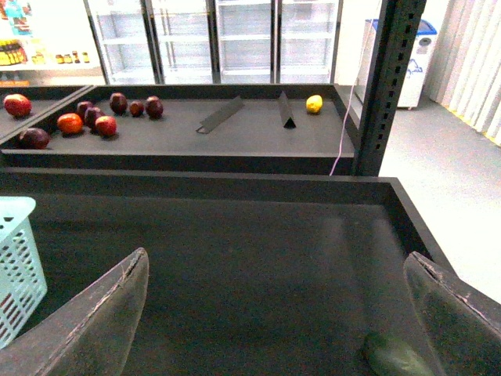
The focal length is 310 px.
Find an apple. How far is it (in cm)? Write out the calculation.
Pixel: (16, 103)
Edge pixels: (17, 94), (17, 117)
Size in pixels = 117 - 94 = 23 px
True size ~ 10.3 cm
Depth = focal length * true size / size in pixels = 310 * 10.3 / 23 = 138.8 cm
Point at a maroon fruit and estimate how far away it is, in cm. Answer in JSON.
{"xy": [34, 137], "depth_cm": 106.4}
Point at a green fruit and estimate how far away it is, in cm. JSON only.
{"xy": [390, 356], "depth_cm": 42.5}
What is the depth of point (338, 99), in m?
1.385
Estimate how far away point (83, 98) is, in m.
1.465
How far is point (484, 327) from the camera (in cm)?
7.0
